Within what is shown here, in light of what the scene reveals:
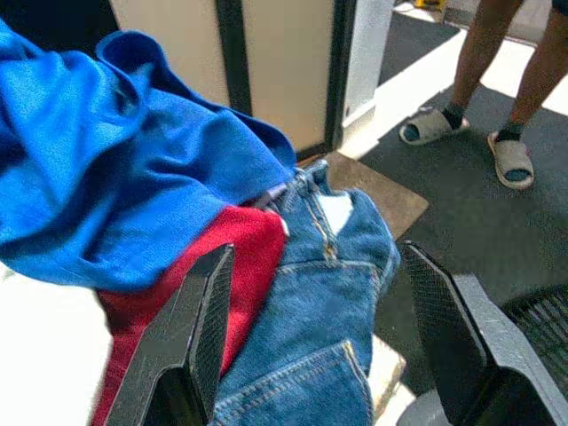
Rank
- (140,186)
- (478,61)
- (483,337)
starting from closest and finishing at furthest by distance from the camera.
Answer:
(483,337)
(140,186)
(478,61)

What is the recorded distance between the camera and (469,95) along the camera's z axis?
108.3 centimetres

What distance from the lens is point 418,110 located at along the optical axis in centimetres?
126.8

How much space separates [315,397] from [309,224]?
0.10 meters

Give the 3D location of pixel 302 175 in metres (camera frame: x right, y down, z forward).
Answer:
(0.014, -0.026, 0.279)

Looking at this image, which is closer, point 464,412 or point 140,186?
point 464,412

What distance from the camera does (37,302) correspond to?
13.7 centimetres

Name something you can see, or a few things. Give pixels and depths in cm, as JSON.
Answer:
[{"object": "jeans", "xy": [306, 306], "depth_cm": 20.5}, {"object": "red garment", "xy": [252, 252], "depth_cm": 18.2}]

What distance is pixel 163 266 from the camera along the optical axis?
0.504 ft

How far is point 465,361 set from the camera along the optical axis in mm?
72

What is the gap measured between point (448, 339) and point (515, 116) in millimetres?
1196

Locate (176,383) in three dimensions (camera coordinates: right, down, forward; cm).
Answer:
(-2.0, 3.3, 6.5)

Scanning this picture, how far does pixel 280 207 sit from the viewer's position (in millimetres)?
226

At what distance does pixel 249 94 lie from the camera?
848 mm

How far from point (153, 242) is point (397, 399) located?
0.70m

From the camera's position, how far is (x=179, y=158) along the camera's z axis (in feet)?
0.60

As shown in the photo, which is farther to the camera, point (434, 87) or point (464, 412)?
point (434, 87)
